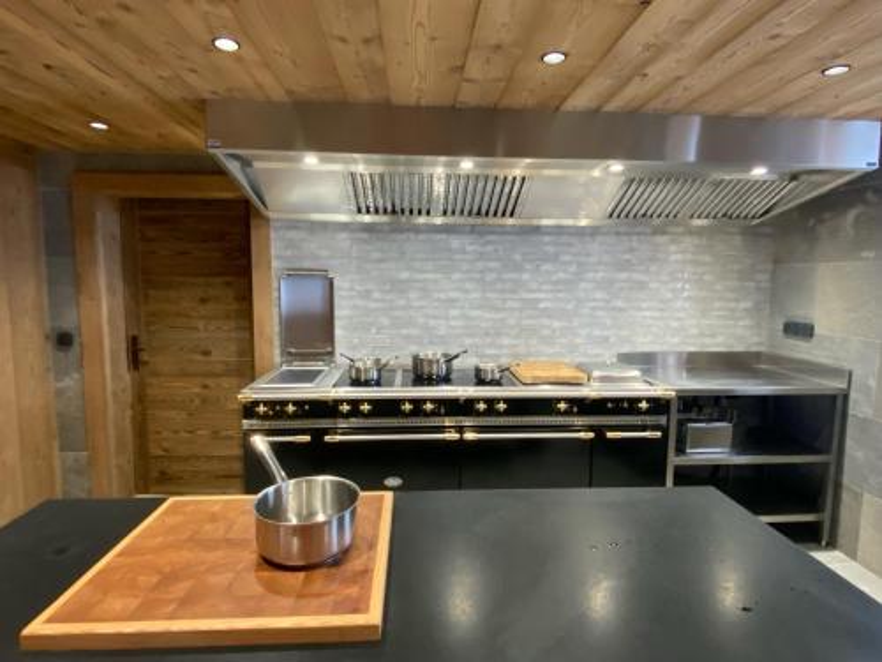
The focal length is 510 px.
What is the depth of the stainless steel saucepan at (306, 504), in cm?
108.9
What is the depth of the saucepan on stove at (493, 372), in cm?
279.1
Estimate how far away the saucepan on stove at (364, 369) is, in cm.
276.0
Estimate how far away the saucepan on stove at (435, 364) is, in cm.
286.9
